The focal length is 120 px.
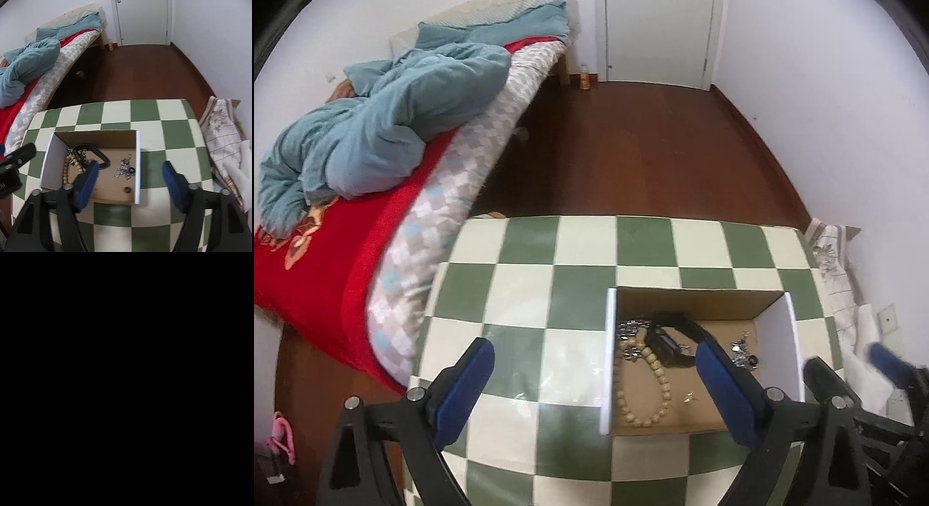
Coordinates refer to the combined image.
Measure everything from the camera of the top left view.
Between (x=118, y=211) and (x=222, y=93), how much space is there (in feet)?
3.500

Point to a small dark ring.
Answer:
[127, 189]

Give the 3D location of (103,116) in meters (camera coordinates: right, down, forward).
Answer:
(-0.062, -0.025, 0.320)

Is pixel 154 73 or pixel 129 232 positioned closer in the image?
pixel 129 232

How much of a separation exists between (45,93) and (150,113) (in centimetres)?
52.2

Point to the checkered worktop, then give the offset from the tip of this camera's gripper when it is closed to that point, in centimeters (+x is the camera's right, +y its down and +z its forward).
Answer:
(175, 132), offset (11.5, -2.9, 14.4)

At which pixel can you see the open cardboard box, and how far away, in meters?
[138, 166], 0.167 meters

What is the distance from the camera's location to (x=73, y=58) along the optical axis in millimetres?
751

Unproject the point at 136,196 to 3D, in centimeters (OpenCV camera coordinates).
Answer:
(1.3, 9.6, 14.2)

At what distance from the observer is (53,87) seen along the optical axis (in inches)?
21.52

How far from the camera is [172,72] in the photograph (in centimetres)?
118.9

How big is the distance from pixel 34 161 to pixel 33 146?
0.224 metres

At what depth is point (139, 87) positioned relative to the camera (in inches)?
42.15

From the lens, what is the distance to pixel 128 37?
1.659 m

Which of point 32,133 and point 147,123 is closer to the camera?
point 147,123

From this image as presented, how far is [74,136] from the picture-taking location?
0.759 ft

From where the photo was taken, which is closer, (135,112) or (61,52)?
(135,112)

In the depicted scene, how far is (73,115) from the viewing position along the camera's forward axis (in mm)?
337

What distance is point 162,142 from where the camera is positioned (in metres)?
0.261

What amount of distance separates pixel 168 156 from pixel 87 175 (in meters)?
0.201

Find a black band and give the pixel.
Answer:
(94,155)
